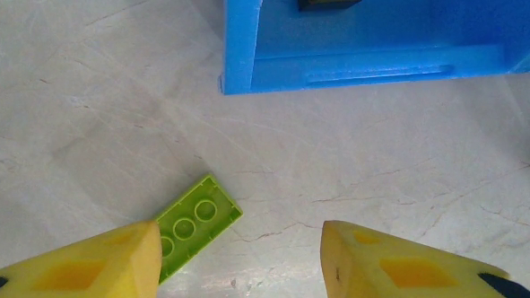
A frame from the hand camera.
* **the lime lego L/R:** left
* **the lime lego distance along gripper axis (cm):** 8.6
